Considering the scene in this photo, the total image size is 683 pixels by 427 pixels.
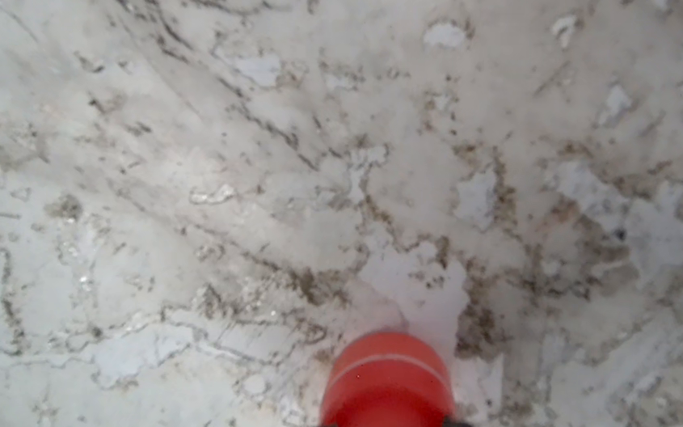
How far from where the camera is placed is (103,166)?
10.7 centimetres

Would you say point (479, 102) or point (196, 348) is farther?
point (196, 348)

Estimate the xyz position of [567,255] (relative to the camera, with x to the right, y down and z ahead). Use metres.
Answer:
(0.044, 0.007, 0.104)

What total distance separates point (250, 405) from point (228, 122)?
57 mm

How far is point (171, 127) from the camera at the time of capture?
103 mm

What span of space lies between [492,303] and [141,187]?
0.235ft

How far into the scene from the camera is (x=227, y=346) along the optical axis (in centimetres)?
11.8

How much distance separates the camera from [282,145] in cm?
10.2

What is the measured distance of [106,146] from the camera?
0.345 feet

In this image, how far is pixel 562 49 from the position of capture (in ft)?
0.298

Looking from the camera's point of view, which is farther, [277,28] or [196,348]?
[196,348]

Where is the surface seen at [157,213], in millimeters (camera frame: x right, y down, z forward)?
(-36, -1, 109)

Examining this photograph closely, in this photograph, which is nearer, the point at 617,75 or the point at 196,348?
the point at 617,75

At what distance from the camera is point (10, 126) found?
0.346 ft

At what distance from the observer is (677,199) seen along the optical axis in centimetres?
9.8

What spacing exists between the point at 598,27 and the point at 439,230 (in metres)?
0.044

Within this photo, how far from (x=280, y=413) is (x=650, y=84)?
0.096 meters

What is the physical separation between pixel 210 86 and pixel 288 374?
0.058 meters

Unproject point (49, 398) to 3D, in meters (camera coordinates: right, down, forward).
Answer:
(-0.063, 0.036, 0.126)

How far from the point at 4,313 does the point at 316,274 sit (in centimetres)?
6.6

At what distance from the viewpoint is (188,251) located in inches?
4.37
